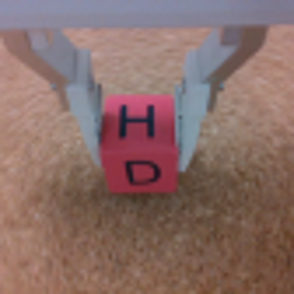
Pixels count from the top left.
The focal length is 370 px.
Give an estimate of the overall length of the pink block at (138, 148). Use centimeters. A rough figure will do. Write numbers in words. Five centimetres
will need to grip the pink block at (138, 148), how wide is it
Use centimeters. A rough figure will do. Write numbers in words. Three centimetres
